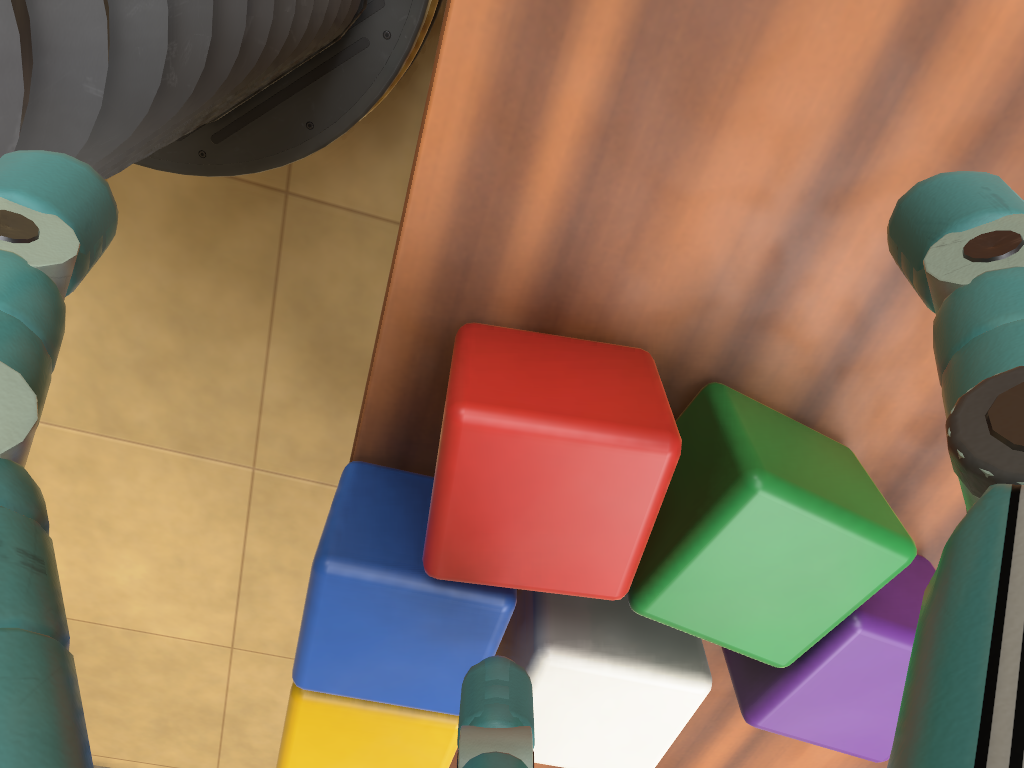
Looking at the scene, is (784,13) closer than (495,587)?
Yes

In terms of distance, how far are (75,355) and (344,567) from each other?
1.22 metres

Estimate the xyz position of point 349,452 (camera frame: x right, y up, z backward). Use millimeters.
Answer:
(-305, -129, -1299)

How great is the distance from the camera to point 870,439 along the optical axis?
0.23m

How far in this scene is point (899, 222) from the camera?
0.361ft

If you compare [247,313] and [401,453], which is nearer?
[401,453]

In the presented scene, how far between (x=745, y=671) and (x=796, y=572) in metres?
0.07

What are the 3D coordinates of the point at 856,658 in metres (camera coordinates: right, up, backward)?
(0.104, -0.083, -0.209)

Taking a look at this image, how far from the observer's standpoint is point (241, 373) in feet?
3.96

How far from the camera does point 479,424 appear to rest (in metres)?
0.16

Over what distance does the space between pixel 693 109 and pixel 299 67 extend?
2.169 feet

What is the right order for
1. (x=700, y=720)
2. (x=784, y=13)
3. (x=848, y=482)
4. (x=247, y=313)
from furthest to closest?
(x=247, y=313), (x=700, y=720), (x=848, y=482), (x=784, y=13)

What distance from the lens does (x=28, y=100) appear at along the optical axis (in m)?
0.22

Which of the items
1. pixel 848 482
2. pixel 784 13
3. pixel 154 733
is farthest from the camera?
pixel 154 733

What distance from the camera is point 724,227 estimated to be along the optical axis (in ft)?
0.62

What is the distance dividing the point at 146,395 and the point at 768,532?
1272mm

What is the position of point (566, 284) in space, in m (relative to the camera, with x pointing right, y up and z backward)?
(0.016, 0.029, -0.199)

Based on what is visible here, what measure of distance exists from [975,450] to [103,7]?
27.9 cm

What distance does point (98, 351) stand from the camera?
118.5cm

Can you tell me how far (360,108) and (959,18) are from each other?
67.2 centimetres

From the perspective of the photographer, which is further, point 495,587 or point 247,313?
point 247,313

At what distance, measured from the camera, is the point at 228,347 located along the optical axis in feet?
3.87

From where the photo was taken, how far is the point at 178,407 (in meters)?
1.25
